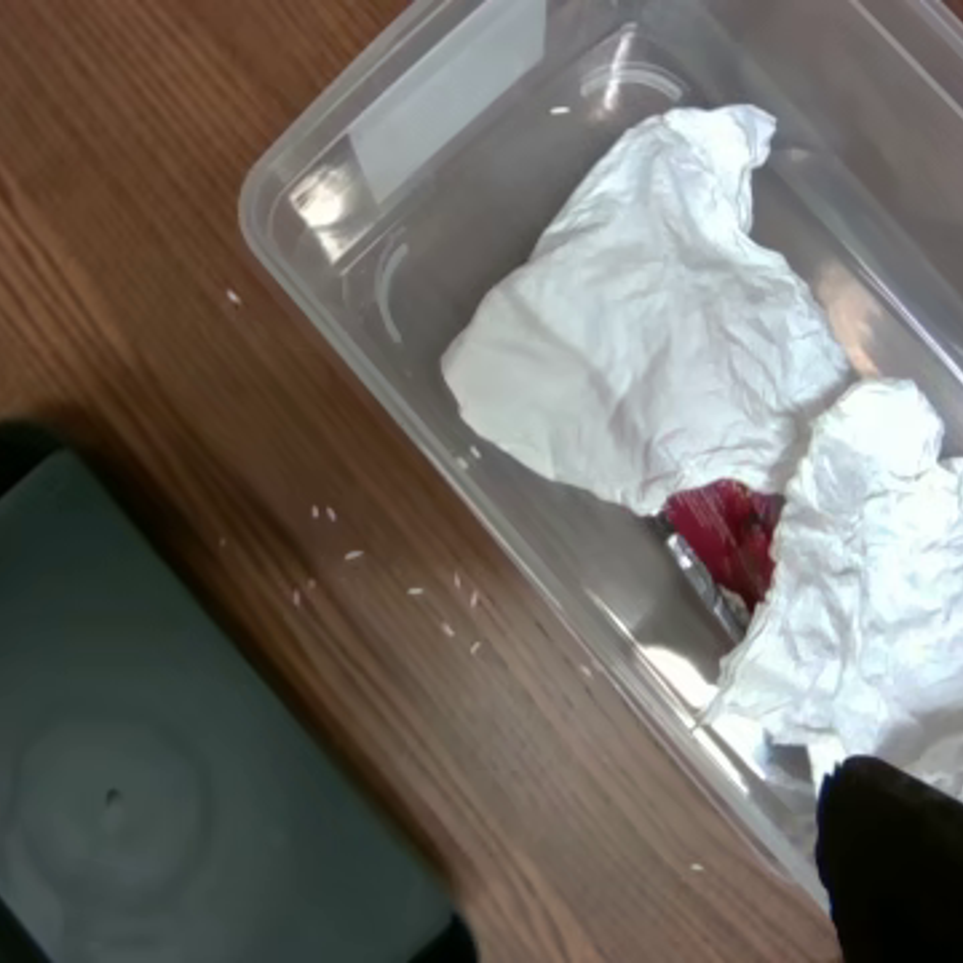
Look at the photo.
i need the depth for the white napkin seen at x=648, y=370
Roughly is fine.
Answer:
12 inches
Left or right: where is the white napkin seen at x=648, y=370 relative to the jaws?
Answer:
Right
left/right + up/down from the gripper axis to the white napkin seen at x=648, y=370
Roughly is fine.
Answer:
Right: 3 inches / down: 1 inch
